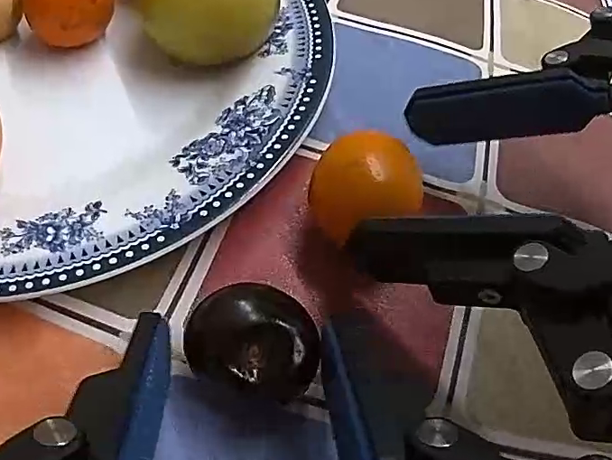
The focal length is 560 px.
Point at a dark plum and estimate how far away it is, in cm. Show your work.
Position in the image: (253, 339)
Edges: (237, 385), (272, 287)
Apparent size = sqrt((272 - 237)**2 + (385 - 287)**2) = 104 px
Actual size ~ 2.2 cm
Depth = focal length * actual size / apparent size = 560 * 2.2 / 104 = 11.8 cm
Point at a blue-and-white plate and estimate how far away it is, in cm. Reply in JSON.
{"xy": [127, 151], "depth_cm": 16.7}
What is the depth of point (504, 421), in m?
0.123
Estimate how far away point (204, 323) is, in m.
0.114
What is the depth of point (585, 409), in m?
0.068
